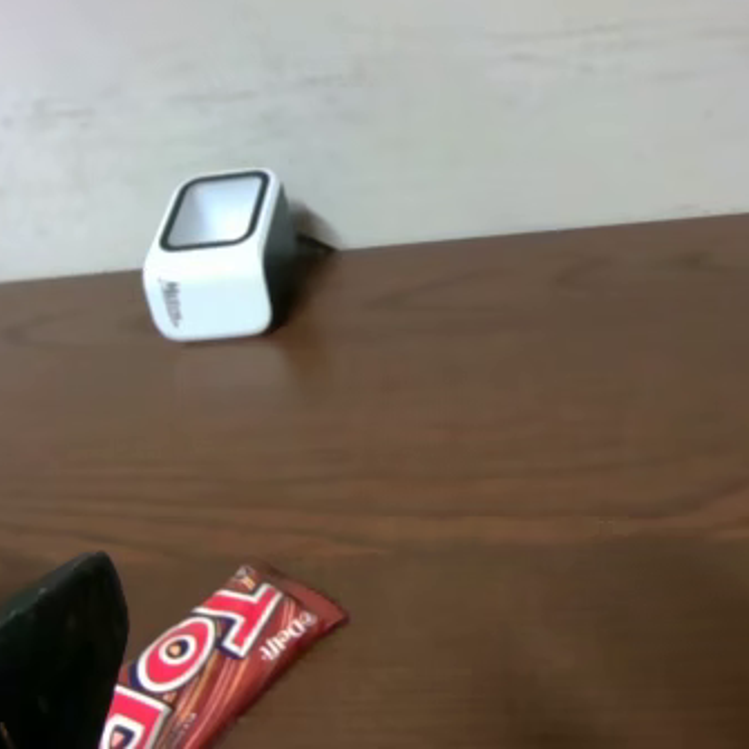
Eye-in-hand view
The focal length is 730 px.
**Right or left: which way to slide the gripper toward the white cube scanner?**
Left

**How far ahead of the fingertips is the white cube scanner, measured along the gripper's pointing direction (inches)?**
14.7 inches

